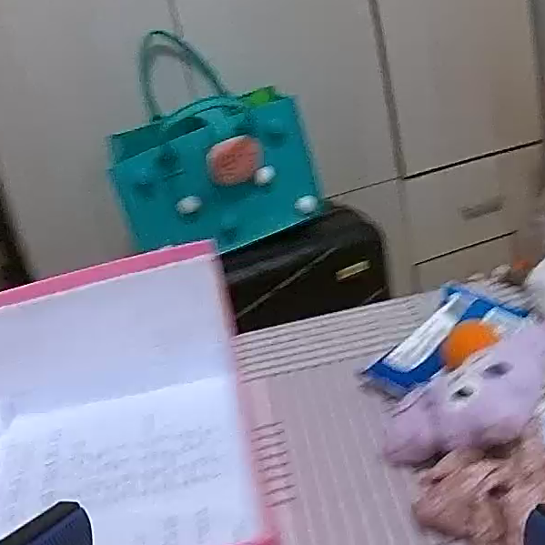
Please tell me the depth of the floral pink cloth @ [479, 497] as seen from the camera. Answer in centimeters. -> 31.1 centimeters.
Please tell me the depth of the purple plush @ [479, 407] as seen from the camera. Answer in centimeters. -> 34.1 centimeters.
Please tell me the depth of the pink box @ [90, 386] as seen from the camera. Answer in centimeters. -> 47.9 centimeters.
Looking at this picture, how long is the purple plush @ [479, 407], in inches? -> 4.0 inches.
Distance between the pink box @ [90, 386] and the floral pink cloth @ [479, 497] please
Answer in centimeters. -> 29.4 centimeters.
